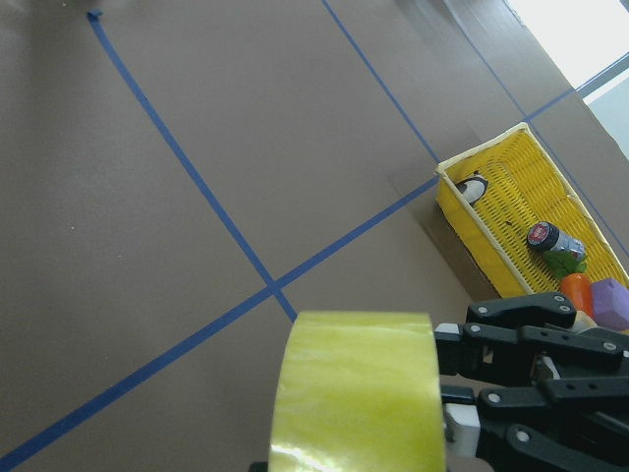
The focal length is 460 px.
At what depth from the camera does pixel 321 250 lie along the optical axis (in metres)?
0.518

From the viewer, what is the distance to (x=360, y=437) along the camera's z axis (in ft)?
0.429

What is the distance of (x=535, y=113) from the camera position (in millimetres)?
1029

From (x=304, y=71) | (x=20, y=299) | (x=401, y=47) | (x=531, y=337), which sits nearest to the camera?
(x=531, y=337)

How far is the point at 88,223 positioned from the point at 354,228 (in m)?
0.296

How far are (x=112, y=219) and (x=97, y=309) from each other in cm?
8.3

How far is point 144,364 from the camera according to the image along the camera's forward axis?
1.203ft

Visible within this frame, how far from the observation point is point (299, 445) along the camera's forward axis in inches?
5.10

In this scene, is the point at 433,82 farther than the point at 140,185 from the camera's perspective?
Yes

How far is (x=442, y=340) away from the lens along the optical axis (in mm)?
215

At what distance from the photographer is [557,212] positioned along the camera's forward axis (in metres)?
0.780

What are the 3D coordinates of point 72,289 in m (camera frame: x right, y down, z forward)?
(-0.192, 0.041, 0.362)

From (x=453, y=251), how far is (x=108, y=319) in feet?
1.514

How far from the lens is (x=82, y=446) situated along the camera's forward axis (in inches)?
12.63

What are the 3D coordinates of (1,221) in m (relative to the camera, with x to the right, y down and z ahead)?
(-0.245, -0.013, 0.355)

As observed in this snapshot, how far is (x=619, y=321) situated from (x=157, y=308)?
66.4cm

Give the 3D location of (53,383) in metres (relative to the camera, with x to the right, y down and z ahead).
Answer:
(-0.188, 0.105, 0.328)

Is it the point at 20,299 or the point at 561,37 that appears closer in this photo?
the point at 20,299

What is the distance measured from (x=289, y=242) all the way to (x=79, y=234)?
0.206 m

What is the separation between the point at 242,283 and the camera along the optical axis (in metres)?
0.445

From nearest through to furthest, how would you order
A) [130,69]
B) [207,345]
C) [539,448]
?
[539,448], [207,345], [130,69]

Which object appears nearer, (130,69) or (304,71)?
(130,69)

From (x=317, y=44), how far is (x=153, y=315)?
486 mm
